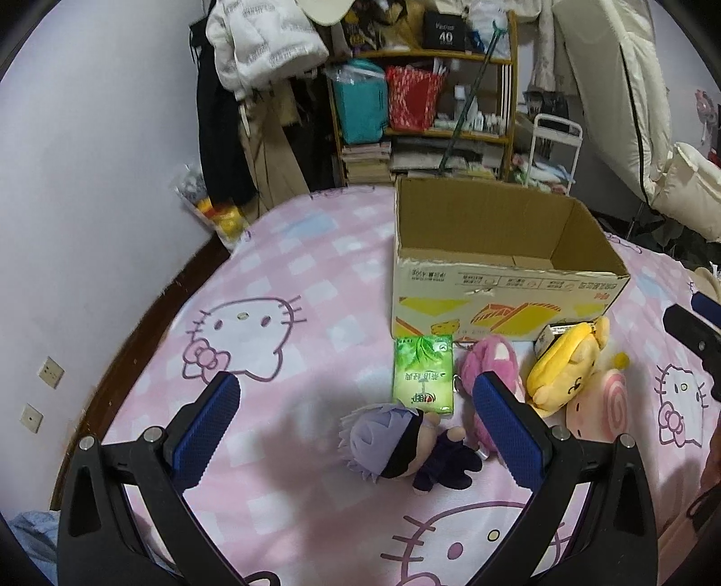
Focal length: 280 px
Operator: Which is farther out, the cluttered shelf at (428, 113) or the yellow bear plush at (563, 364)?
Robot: the cluttered shelf
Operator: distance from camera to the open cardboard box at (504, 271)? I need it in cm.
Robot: around 18.7 centimetres
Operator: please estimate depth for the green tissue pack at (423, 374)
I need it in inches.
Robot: around 8.9 inches
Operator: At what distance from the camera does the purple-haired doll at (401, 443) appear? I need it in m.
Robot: around 0.172 metres
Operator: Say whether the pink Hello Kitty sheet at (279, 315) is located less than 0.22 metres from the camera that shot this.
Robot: nope
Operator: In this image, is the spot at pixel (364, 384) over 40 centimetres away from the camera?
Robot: nope
